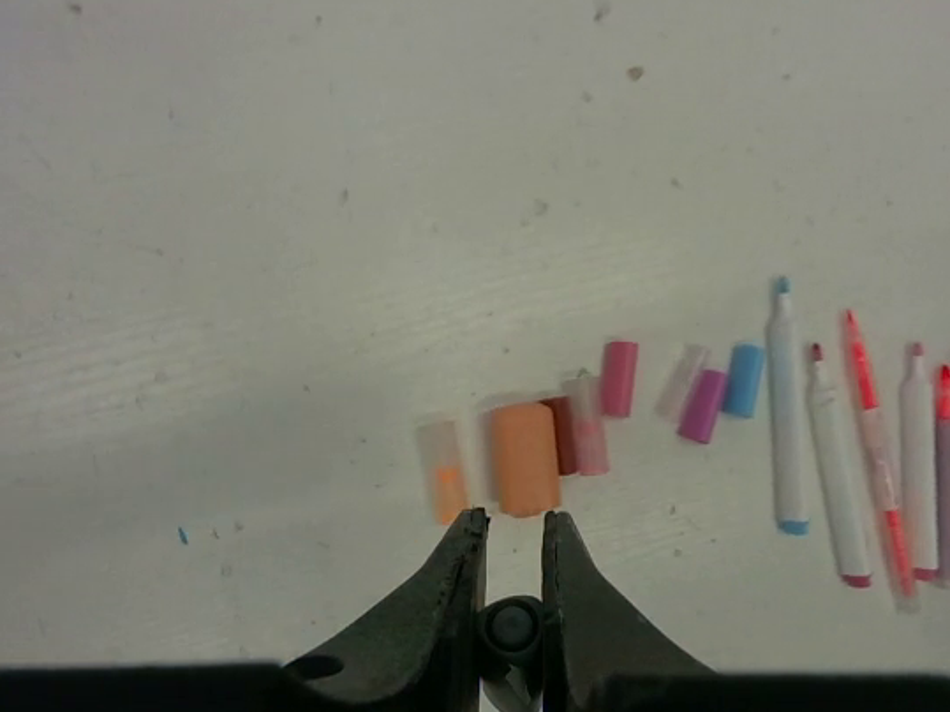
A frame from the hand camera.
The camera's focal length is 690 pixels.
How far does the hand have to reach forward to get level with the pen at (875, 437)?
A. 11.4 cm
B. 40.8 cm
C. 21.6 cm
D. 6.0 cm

A

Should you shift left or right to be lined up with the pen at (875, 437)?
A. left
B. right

B

